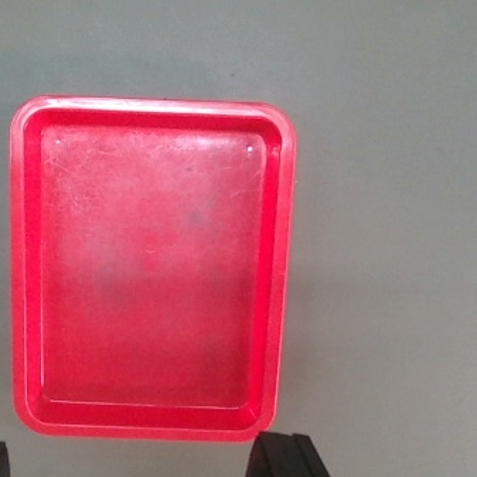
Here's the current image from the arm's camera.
Question: Does the red tray at (150, 204) have a width larger than 10 centimeters?
Answer: Yes

Question: What's the camera's distance to the red tray at (150, 204)?
Answer: About 54.4 centimeters

